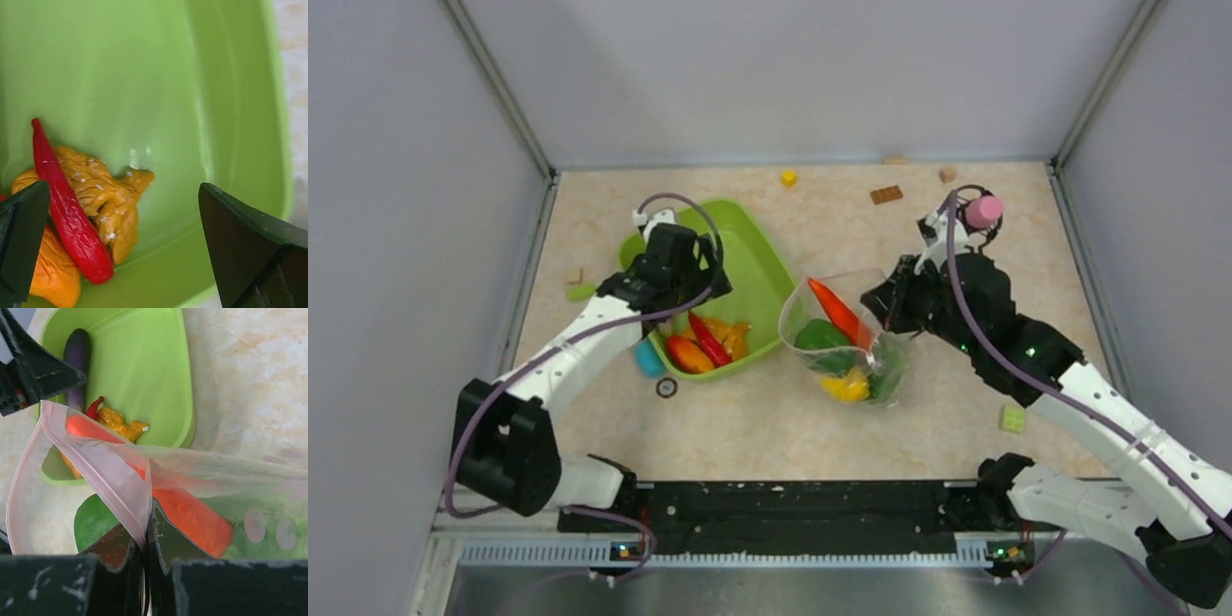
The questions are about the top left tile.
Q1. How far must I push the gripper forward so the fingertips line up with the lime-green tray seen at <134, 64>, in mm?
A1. 153 mm

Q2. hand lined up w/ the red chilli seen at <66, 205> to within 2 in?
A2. no

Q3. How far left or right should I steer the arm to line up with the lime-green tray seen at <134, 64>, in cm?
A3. 1.2 cm to the right

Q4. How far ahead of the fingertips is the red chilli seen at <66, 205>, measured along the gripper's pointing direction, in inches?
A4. 1.1 in

